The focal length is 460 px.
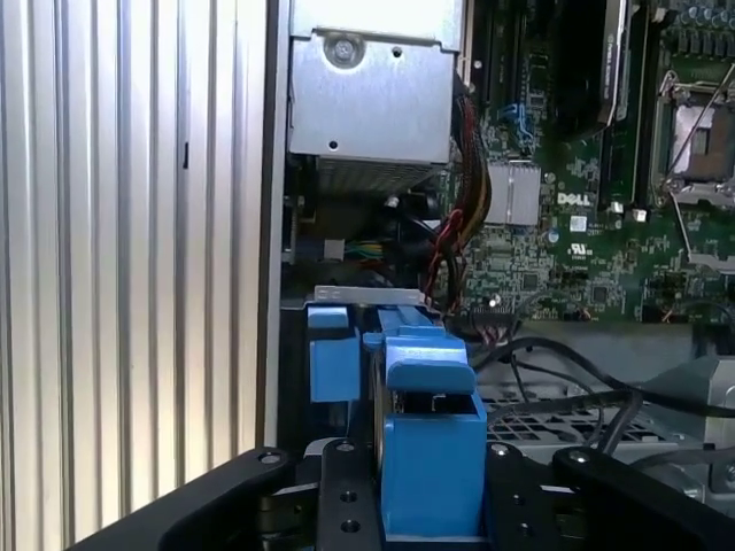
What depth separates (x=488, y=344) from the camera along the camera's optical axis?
32.9 centimetres

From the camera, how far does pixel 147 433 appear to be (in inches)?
13.21

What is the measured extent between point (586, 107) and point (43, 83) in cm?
35.8

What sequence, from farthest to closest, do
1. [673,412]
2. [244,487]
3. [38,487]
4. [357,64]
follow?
1. [38,487]
2. [673,412]
3. [357,64]
4. [244,487]

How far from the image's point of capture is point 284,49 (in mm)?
164

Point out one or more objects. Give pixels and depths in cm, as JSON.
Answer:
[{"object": "disk", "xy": [431, 442], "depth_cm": 10.0}, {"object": "motherboard", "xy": [550, 251], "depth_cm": 33.8}]

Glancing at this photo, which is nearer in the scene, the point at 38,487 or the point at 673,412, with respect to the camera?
the point at 673,412

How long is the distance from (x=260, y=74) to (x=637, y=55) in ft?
0.895

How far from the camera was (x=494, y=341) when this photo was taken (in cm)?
33.0

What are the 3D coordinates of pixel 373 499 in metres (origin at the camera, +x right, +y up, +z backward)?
(0.001, -0.046, -0.095)

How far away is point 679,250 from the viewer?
13.94 inches

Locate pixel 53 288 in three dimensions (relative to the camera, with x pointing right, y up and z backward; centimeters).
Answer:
(-22.1, -0.5, -31.8)

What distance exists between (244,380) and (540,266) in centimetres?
23.8

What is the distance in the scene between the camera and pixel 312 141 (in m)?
0.171

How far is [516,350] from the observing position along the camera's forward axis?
0.353 metres

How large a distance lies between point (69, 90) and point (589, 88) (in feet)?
1.123

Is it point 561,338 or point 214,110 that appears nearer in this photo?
point 214,110

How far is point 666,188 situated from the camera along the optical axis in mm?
341
